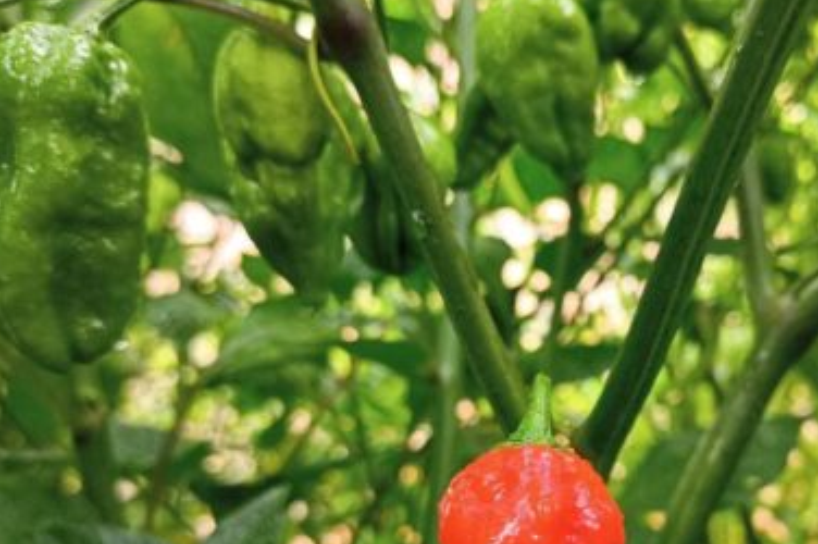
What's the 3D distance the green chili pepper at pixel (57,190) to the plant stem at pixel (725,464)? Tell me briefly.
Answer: About 0.153 metres.
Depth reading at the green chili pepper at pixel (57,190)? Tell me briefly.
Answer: Somewhere near 0.350 metres.
